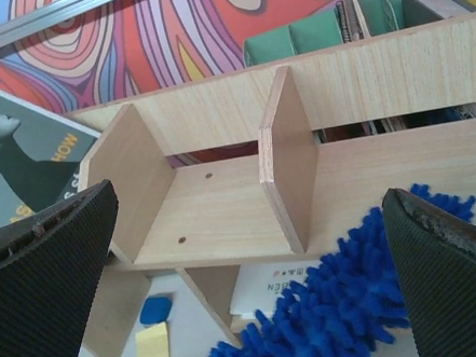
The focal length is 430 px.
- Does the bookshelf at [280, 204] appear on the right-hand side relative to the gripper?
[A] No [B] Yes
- B
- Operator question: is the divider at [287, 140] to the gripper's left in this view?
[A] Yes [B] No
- B
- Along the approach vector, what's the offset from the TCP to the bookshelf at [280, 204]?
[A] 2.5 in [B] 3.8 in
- B
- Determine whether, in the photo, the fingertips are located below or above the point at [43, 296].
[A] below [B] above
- B
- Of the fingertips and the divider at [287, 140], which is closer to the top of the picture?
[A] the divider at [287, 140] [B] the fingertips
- A
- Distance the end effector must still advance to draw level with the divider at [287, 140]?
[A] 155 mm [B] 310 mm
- A
